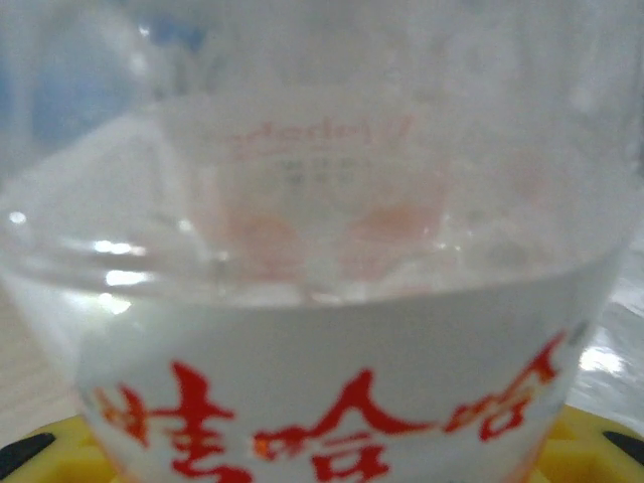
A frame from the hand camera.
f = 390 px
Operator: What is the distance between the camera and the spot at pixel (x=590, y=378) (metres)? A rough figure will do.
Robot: From the viewpoint of this photo, the spot at pixel (x=590, y=378) is 0.22 metres away.
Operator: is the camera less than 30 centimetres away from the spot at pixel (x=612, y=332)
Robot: Yep
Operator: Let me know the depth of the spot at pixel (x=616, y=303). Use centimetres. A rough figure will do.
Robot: The depth of the spot at pixel (x=616, y=303) is 21 centimetres.
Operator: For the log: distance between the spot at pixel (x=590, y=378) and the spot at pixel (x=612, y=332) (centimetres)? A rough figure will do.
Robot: From the spot at pixel (x=590, y=378) to the spot at pixel (x=612, y=332) it is 3 centimetres.
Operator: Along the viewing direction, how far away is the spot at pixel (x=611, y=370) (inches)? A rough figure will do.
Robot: The distance between the lens and the spot at pixel (x=611, y=370) is 9 inches.
